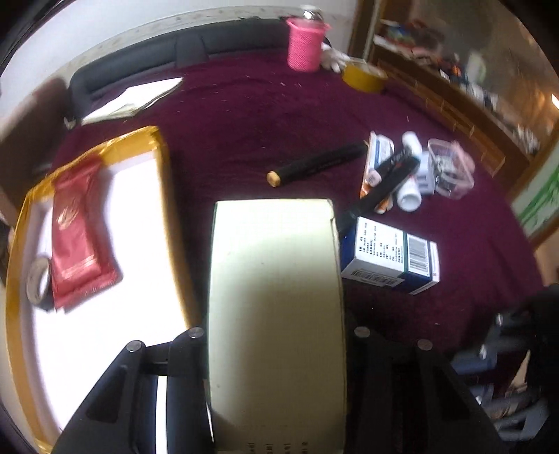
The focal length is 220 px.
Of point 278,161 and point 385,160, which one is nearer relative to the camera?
point 385,160

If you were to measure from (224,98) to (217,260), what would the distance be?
32.4 cm

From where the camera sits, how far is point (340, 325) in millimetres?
73

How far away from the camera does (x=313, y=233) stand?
0.290 ft

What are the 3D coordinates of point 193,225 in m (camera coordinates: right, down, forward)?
(-0.071, -0.008, 0.170)

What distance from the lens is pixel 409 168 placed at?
0.181 metres

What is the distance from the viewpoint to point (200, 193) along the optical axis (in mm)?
188

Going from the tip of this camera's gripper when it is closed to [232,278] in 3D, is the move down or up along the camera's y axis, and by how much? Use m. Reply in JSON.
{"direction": "up", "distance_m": 0.018}

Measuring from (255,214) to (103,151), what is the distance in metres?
0.219

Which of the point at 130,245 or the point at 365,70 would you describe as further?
the point at 365,70

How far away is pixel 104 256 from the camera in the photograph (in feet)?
0.447

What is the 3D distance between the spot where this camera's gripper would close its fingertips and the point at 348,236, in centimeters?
6.2

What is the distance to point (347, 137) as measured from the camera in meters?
0.257

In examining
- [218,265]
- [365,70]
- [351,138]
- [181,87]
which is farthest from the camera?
[365,70]

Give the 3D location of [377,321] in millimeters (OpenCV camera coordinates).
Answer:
(74, 64, 139)

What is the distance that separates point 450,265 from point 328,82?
42.8cm

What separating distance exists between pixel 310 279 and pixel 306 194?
0.422 ft

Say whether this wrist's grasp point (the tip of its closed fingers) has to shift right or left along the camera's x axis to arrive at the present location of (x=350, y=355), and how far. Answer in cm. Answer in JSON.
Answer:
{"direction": "right", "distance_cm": 2.9}

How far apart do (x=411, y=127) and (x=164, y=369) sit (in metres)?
0.462

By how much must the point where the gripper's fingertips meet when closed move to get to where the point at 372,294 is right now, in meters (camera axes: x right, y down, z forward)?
(0.072, 0.011, 0.019)

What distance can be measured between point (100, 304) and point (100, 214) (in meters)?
0.093

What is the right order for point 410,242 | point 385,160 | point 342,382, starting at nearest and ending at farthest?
1. point 342,382
2. point 410,242
3. point 385,160

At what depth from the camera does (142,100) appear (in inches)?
11.34

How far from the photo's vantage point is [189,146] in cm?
22.5

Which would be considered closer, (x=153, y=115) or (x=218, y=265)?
(x=218, y=265)

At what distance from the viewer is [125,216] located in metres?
0.165

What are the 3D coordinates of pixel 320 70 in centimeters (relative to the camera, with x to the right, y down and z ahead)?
(10.7, -42.6, 42.6)
